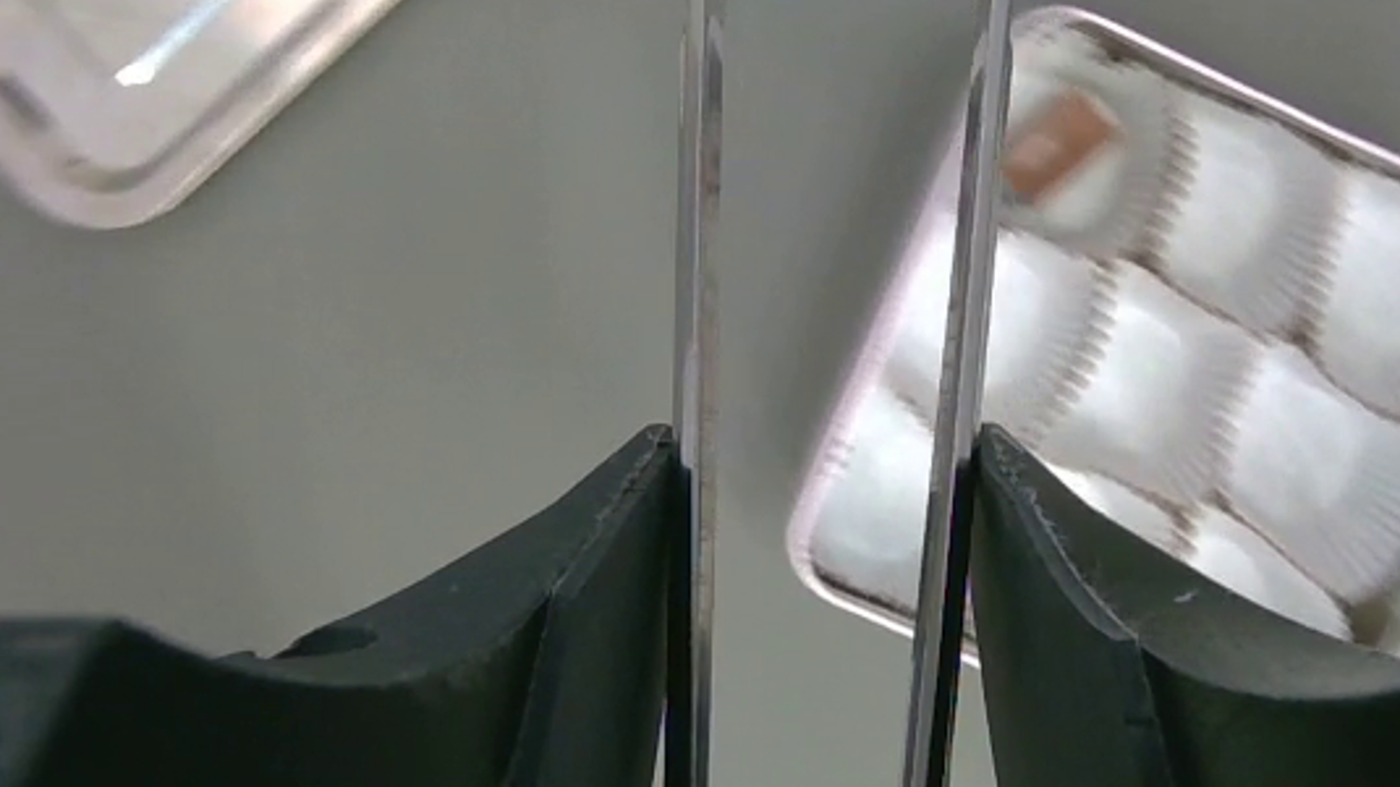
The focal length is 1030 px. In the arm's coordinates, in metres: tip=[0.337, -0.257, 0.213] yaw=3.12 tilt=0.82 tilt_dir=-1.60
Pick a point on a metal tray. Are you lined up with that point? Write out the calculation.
Metal tray: at (150, 16)
Where the gripper would land if it went straight down: (826, 349)
Error right in the picture ≈ -0.223 m
Error up in the picture ≈ 0.111 m
Picture right, in the arm's axes = (cos(yaw), sin(yaw)) = (cos(3.12), sin(3.12)) = (-1.000, 0.022)
Picture up, in the arm's axes = (-sin(yaw), cos(yaw)) = (-0.022, -1.000)
Move = error right · picture right + error up · picture up = -0.223 · (-1.000, 0.022) + 0.111 · (-0.022, -1.000) = (0.221, -0.116) m
Target = tip + move = (0.337, -0.257) + (0.221, -0.116) = (0.558, -0.373) m
Length of the move = √(0.221² + (-0.116)²) = 0.250 m
Lined up (within 0.02 m)? 0.250 ≥ 0.02, so no
